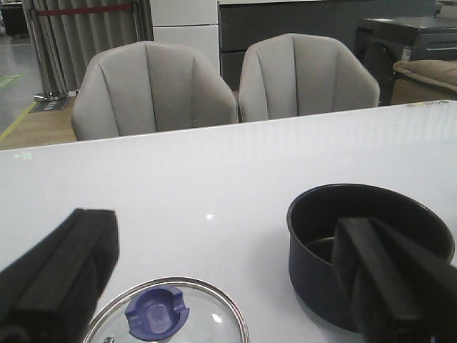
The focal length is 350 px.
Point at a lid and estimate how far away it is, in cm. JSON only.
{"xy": [173, 310], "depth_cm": 34.5}
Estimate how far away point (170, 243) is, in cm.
50.8
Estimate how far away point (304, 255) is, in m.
0.36
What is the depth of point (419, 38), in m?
1.82
